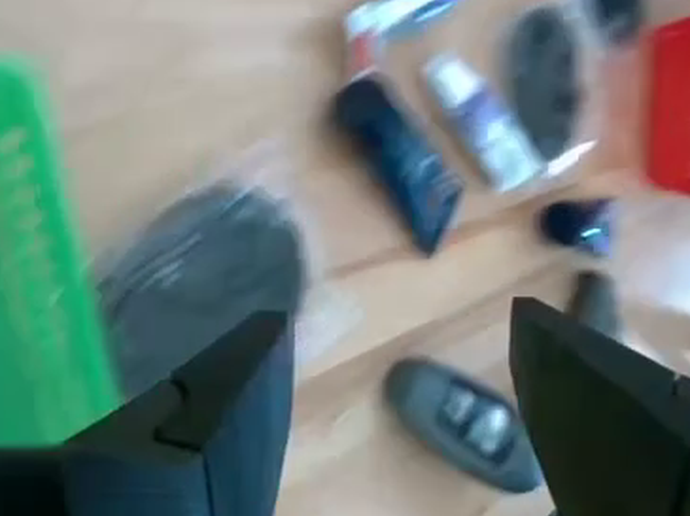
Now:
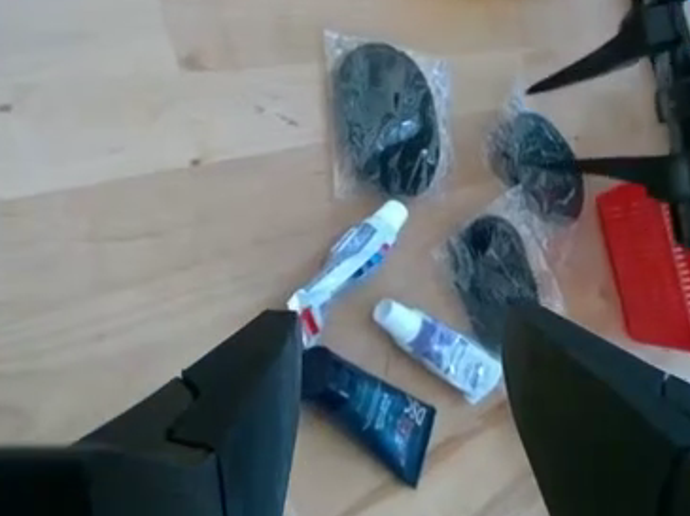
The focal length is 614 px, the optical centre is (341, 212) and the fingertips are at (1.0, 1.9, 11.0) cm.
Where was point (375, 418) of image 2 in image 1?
[410, 172]
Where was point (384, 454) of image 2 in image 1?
[410, 212]
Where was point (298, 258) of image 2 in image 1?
out of view
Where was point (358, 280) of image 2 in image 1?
[418, 22]
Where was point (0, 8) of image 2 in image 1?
out of view
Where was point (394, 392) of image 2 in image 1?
[431, 154]
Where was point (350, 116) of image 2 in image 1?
out of view
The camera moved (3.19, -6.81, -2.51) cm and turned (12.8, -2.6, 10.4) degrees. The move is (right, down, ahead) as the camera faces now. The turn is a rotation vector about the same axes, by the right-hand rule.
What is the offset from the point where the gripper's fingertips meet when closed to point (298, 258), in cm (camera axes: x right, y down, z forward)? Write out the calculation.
Match in image 1: out of view, so can't triangulate
Depth by eye: about 32.3 cm
Right of the camera = (x - centre x) * depth / focal length = (298 - 341) * 32.3 / 614 = -2.3 cm
Down from the camera = (y - centre y) * depth / focal length = (258 - 212) * 32.3 / 614 = 2.4 cm
Offset = (right, down, depth) - fingertips = (-2.3, 2.4, 32.3) - (1.0, 1.9, 11.0) = (-3.3, 0.5, 21.3) cm
If I closed now, would that point be between the fingertips? no
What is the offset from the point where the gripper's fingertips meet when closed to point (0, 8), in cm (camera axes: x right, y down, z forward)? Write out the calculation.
Match in image 1: out of view, so can't triangulate
Depth by eye: about 25.6 cm
Right of the camera: about -14.4 cm
Down from the camera: about -8.6 cm
Offset = (right, down, depth) - fingertips = (-14.4, -8.6, 25.6) - (1.0, 1.9, 11.0) = (-15.4, -10.5, 14.6) cm
If I closed now, would that point be between the fingertips? no
